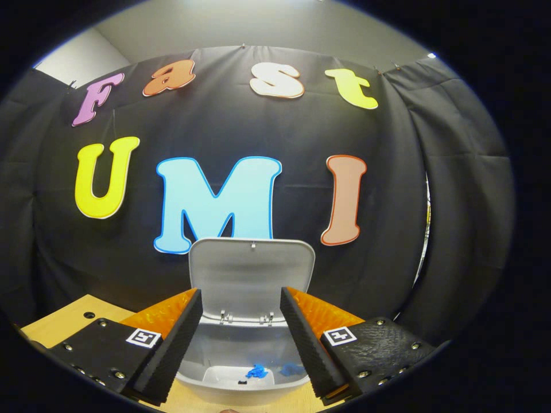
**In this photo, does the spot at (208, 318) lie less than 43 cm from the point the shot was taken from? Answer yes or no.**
yes

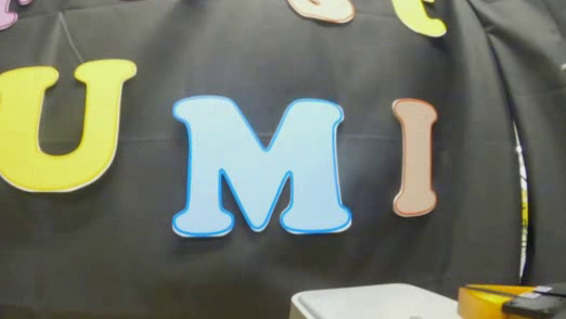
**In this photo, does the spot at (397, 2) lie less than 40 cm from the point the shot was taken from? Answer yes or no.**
no

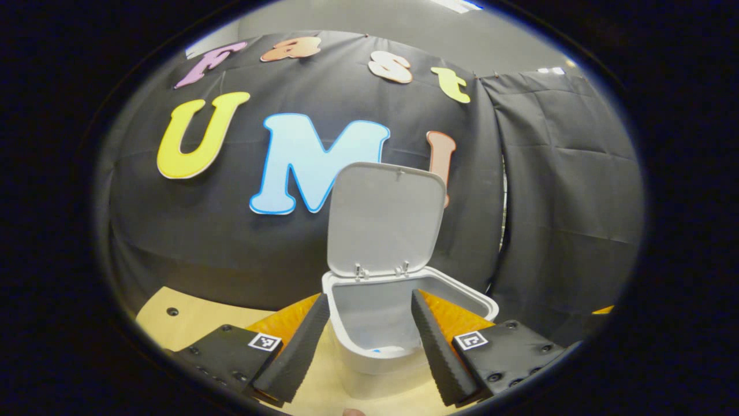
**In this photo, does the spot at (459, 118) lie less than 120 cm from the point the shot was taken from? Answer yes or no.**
yes

